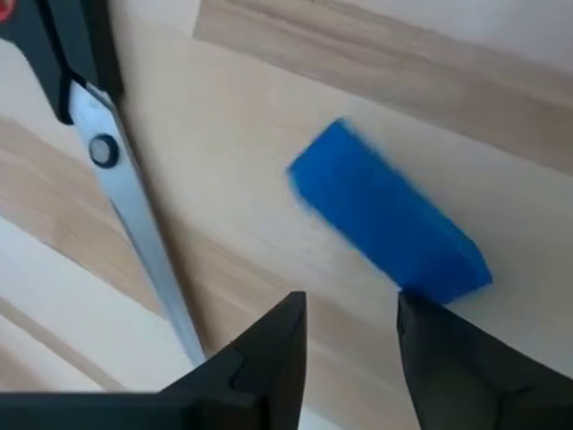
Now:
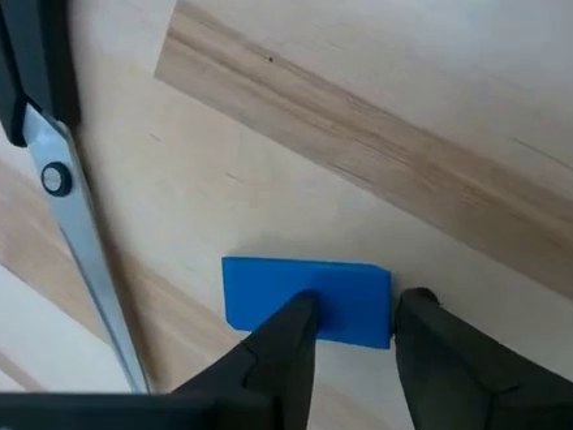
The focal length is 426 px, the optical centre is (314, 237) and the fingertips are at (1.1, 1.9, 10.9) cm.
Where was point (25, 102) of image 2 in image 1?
[70, 78]
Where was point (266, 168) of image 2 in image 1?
[312, 111]
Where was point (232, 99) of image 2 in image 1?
[272, 45]
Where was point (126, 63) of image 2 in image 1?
[165, 26]
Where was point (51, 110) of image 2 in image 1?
[96, 82]
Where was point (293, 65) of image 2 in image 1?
[329, 4]
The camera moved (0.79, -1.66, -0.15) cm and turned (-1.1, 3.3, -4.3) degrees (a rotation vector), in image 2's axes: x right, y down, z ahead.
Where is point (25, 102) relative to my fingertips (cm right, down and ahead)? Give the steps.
Match in image 1: (70, 78)
Lens distortion: small
Without the rotation = (70, 78) rotated by (1.1, -3.3, 4.3) degrees = (48, 43)
Shift in y = 43 - 102 = -59 px
Pixels from centre = 43 - 237 = -194 px
Depth = (focal length · move down - pixels from centre · move ahead) / shift = (426 · (-1.66) - (-194) · (-0.15)) / (-59) = (-707.16 - 29.1) / (-59) = -736.26 / (-59) = 12.5 cm
Right of the camera = (x - centre x) · depth / focal length = (25 - 314) · 12.5 / 426 = -8.5 cm
Down from the camera = (y - centre y) · depth / focal length = (102 - 237) · 12.5 / 426 = -4.0 cm
Offset = (right, down, depth) - fingertips = (-8.5, -4.0, 12.5) - (1.1, 1.9, 10.9) = (-9.6, -5.9, 1.6) cm
If I closed now, would that point be between the fingertips? no
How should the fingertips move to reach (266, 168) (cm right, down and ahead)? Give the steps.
Match in image 1: (312, 111)
Lens distortion: small
Without the rotation = (312, 111) rotated by (1.1, -3.3, 4.3) degrees = (297, 101)
Shift in y = 101 - 168 = -67 px
Pixels from centre = 101 - 237 = -136 px
Depth = (focal length · move down - pixels from centre · move ahead) / shift = (426 · (-1.66) - (-136) · (-0.15)) / (-67) = (-707.16 - 20.4) / (-67) = -727.56 / (-67) = 10.9 cm
Right of the camera = (x - centre x) · depth / focal length = (266 - 314) · 10.9 / 426 = -1.2 cm
Down from the camera = (y - centre y) · depth / focal length = (168 - 237) · 10.9 / 426 = -1.8 cm
Offset = (right, down, depth) - fingertips = (-1.2, -1.8, 10.9) - (1.1, 1.9, 10.9) = (-2.3, -3.7, 0.0) cm
If I closed now, would that point be between the fingertips? no
